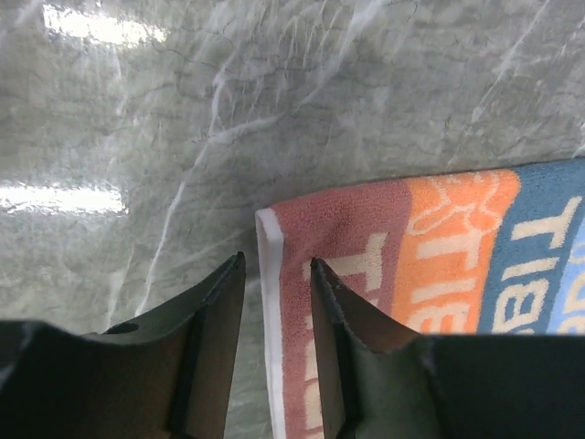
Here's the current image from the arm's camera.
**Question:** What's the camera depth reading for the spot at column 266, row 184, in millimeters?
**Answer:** around 160 millimeters

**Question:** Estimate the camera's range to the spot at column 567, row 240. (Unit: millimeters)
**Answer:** around 215 millimeters

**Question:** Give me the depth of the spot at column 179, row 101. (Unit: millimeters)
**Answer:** around 138 millimeters

